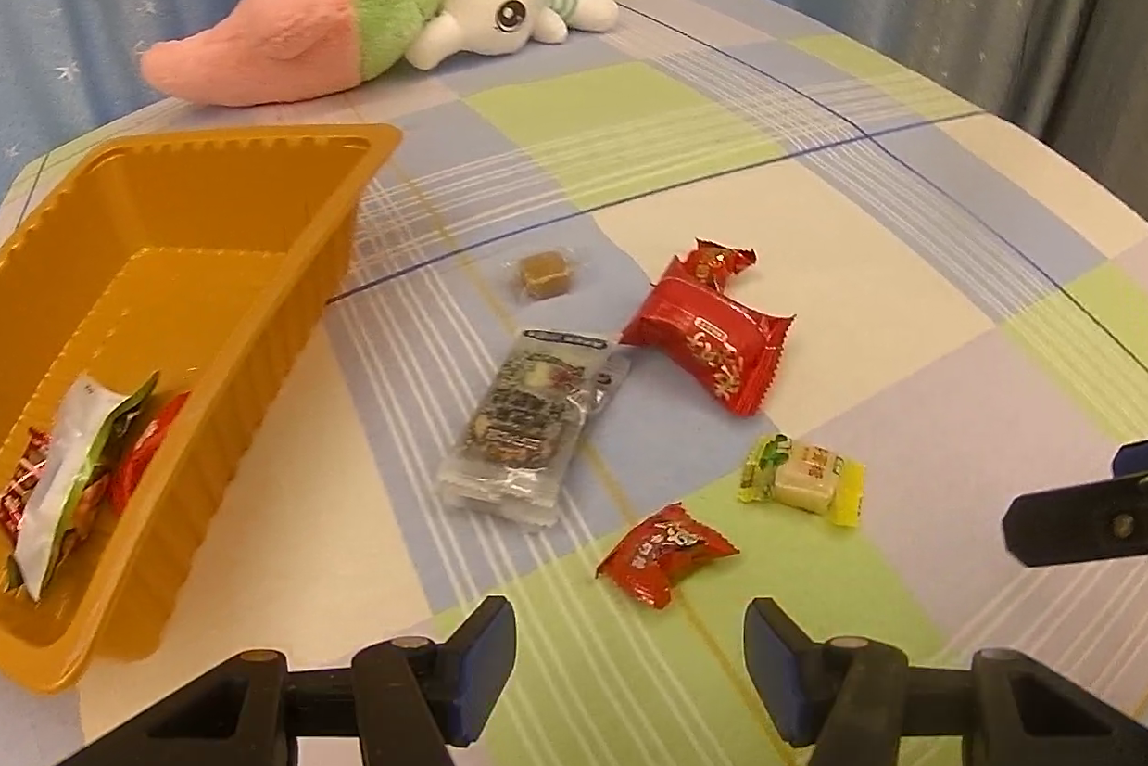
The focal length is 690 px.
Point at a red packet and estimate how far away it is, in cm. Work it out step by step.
Pixel: (729, 343)
Edges: (641, 304), (775, 371)
Apparent size = sqrt((775 - 641)^2 + (371 - 304)^2) = 150 px
Actual size: about 5.9 cm
Depth = focal length * actual size / apparent size = 690 * 5.9 / 150 = 27.1 cm
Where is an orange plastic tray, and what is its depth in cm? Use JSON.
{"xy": [183, 256], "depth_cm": 31.8}
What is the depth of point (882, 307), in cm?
31.5
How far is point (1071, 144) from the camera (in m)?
1.10
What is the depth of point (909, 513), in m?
0.24
